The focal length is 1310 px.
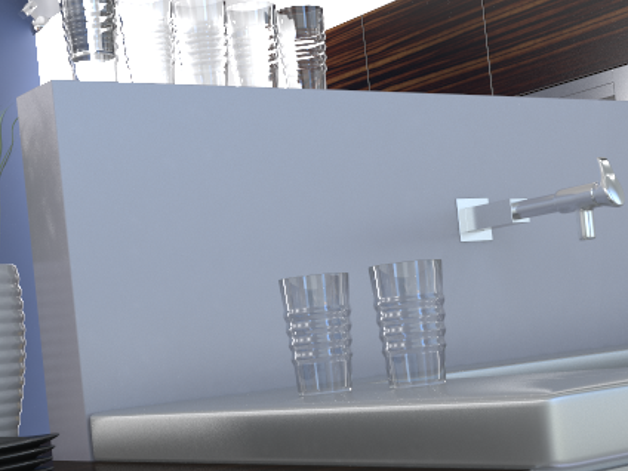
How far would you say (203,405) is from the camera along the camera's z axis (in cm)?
136

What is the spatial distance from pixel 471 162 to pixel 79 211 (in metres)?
0.64

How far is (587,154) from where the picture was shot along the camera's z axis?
2.08 m

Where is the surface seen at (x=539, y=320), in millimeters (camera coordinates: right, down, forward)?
(338, 128, 1969)

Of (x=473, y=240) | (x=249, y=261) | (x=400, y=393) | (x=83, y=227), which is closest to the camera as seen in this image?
(x=400, y=393)

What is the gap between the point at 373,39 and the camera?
627cm

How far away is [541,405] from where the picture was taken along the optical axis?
0.94m

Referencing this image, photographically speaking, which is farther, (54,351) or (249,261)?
(249,261)

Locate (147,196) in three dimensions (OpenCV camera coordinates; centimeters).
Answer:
(-20, -5, 159)

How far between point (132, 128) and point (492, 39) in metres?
4.22

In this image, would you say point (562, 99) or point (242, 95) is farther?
point (562, 99)

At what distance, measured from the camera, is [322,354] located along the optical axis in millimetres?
1289

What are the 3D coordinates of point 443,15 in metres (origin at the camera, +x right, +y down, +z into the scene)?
(0.57, -0.97, 5.88)

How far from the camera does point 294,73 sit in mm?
1799

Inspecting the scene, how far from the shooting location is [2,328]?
1.60 m

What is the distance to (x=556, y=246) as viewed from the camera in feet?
6.59

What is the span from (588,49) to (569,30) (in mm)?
131

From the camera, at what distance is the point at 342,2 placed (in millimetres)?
6541

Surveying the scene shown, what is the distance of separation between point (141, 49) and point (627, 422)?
0.89 m

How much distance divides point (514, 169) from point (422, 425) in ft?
3.26

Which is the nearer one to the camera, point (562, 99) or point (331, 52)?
point (562, 99)

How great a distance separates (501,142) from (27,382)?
672cm

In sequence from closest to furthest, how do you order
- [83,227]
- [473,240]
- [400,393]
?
[400,393]
[83,227]
[473,240]
